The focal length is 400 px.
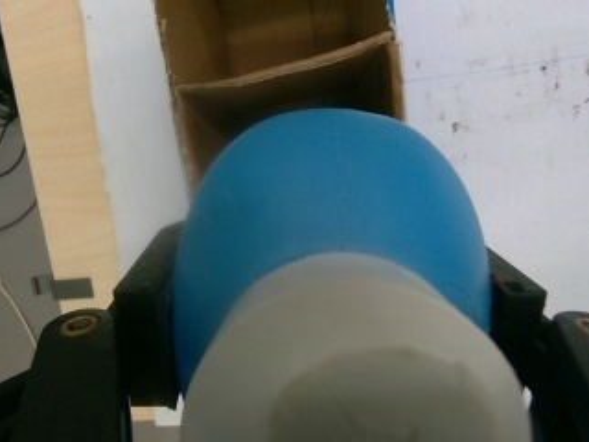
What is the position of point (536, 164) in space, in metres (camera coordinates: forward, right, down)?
(0.331, 0.193, -0.045)

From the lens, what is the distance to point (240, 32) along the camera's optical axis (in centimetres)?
32.0

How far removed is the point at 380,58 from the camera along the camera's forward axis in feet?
0.601

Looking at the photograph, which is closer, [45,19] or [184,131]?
[184,131]

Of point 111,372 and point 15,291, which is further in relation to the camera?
point 15,291

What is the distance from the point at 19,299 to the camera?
1.102 m

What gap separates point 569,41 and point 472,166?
11.4 centimetres

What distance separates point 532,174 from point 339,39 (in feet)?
0.620

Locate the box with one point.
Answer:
(286, 83)

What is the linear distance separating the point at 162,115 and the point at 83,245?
15.6 centimetres

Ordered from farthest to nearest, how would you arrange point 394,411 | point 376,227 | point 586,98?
point 586,98, point 376,227, point 394,411

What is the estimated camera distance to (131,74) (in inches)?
13.38

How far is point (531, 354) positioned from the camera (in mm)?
91

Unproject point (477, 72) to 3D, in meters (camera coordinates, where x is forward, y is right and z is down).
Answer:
(0.322, 0.144, -0.117)

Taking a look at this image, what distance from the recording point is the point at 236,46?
32.2cm

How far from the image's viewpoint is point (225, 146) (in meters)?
0.247

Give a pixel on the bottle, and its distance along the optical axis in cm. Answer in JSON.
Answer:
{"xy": [332, 205], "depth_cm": 8.7}

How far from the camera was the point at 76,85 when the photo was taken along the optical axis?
35.4 cm

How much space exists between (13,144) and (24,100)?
0.826 meters
